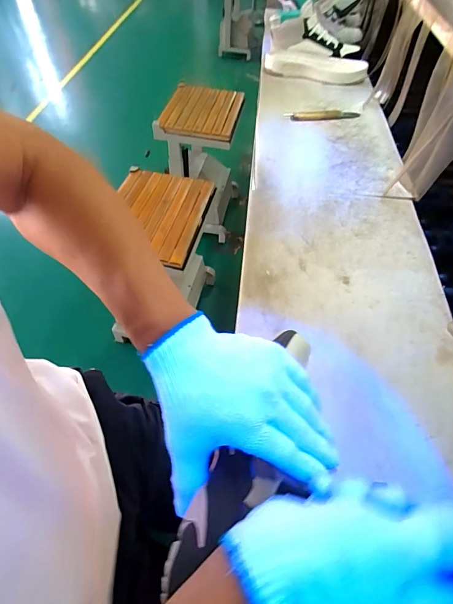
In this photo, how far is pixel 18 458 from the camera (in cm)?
26.9

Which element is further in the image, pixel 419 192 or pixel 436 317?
pixel 419 192

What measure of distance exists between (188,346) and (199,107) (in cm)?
141.9

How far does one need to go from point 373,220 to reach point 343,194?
0.268 ft

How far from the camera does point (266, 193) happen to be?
2.160 feet

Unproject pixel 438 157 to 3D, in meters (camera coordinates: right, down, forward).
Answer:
(0.347, -0.237, 0.569)

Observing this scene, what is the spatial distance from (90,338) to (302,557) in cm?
119.8

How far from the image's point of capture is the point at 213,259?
1.532 metres

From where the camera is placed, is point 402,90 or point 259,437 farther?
point 402,90

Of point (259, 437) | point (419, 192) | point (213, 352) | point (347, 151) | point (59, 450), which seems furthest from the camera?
point (347, 151)

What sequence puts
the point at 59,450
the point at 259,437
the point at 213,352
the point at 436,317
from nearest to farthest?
the point at 259,437 → the point at 213,352 → the point at 59,450 → the point at 436,317

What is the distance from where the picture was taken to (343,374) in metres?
0.433

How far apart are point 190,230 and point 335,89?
1.799 ft

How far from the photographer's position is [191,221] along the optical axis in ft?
3.306

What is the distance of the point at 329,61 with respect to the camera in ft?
3.274

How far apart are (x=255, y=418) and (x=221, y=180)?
1.541 metres

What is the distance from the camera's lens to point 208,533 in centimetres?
26.2

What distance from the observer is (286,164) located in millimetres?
715

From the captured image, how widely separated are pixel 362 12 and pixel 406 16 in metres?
0.524

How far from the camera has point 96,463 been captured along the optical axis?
41.0cm

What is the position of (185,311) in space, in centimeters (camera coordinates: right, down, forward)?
(-3.7, 0.8, 30.7)

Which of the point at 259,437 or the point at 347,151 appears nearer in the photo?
the point at 259,437

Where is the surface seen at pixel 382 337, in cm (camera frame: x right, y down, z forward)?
(20.7, 4.8, 46.1)
